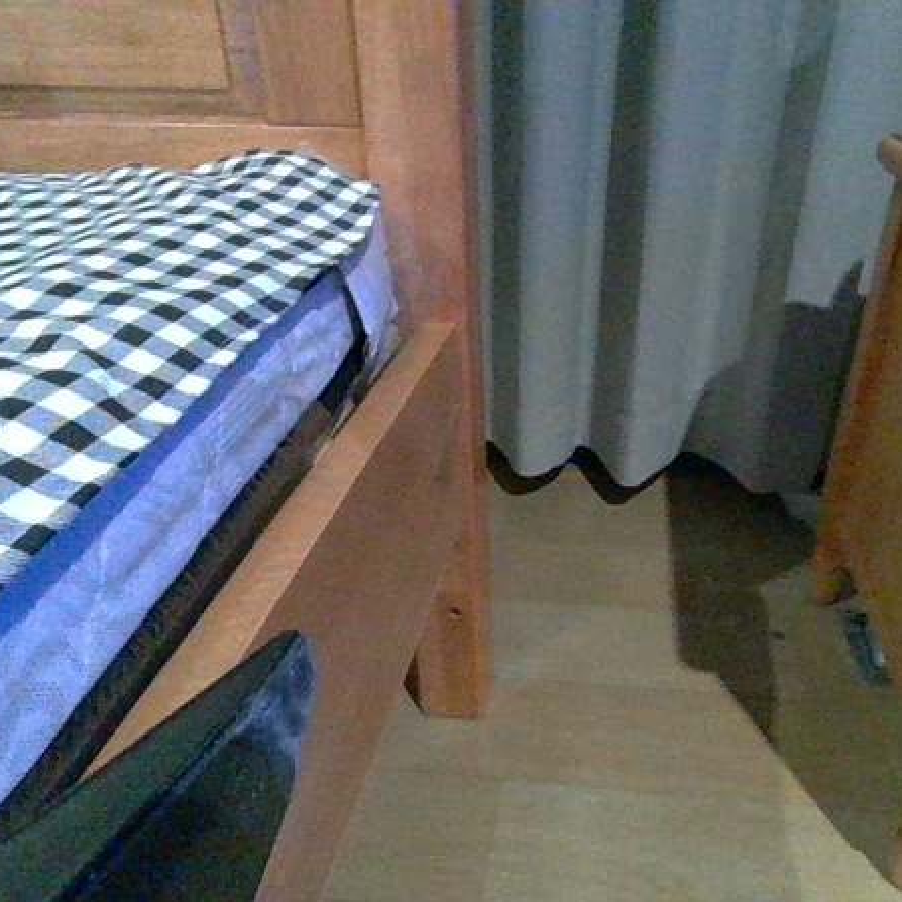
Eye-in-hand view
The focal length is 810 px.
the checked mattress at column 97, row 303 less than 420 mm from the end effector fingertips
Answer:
yes
